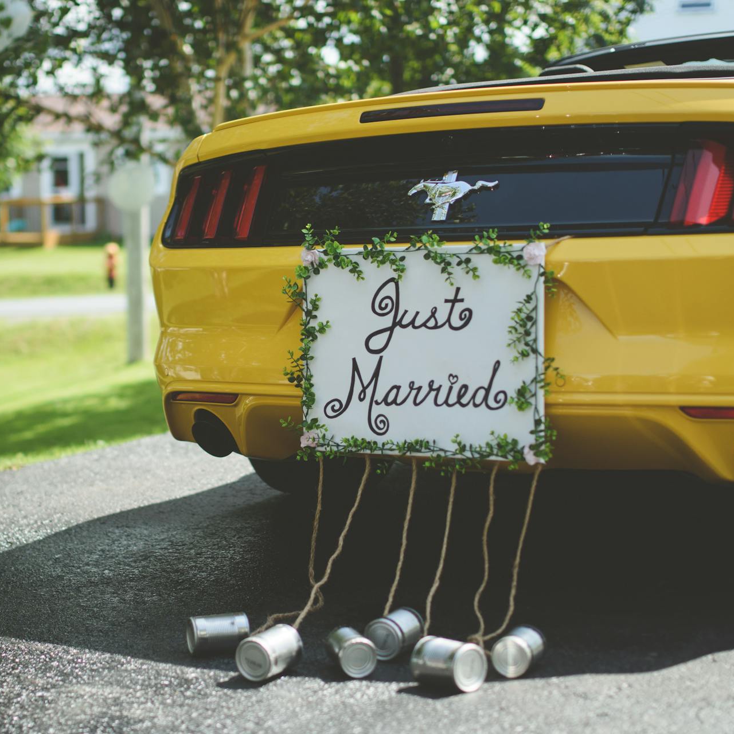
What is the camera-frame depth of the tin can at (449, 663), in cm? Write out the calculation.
Edges: (411, 652), (487, 674)
Actual span across the line of sight ≈ 20.5 cm
Span in pixels = √((487 - 411)² + (674 - 652)²) = 79 px
Focal length ≈ 980 px
Depth = focal length × actual span / span in pixels = 980 × 20.5 / 79 = 254.3 cm
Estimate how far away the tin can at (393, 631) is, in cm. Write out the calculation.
Edges: (373, 644), (421, 617)
Actual span across the line of sight ≈ 15.5 cm
Span in pixels = √((421 - 373)² + (644 - 617)²) = 55 px
Depth = focal length × actual span / span in pixels = 980 × 15.5 / 55 = 276.2 cm
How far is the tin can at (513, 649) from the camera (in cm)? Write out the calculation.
Edges: (537, 630), (498, 673)
Actual span across the line of sight ≈ 15.5 cm
Span in pixels = √((537 - 498)² + (673 - 630)²) = 58 px
Depth = focal length × actual span / span in pixels = 980 × 15.5 / 58 = 261.9 cm
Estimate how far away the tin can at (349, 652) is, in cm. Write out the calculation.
Edges: (340, 627), (367, 676)
Actual span across the line of sight ≈ 15.3 cm
Span in pixels = √((367 - 340)² + (676 - 627)²) = 56 px
Depth = focal length × actual span / span in pixels = 980 × 15.3 / 56 = 267.8 cm
